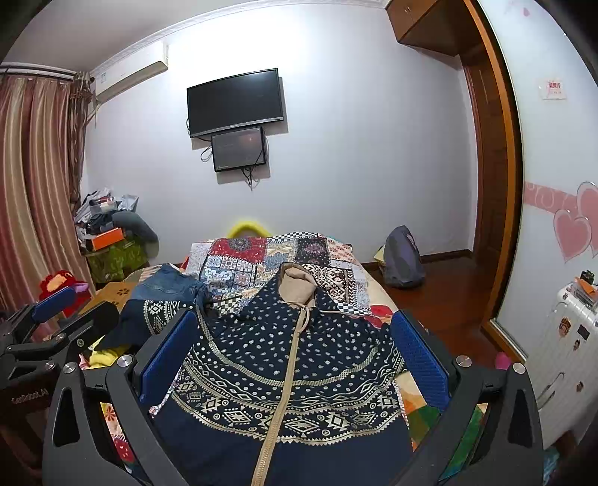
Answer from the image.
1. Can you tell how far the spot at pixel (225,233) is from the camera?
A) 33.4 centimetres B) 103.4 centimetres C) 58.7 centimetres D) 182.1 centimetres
D)
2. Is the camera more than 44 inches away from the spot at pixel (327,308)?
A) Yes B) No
B)
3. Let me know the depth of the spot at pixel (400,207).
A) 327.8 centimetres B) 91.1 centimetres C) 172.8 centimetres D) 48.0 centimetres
C)
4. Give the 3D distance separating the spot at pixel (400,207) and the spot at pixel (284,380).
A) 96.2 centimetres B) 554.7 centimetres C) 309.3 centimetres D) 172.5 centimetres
D)
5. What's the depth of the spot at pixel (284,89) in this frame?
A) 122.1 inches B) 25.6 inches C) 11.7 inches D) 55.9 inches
D)
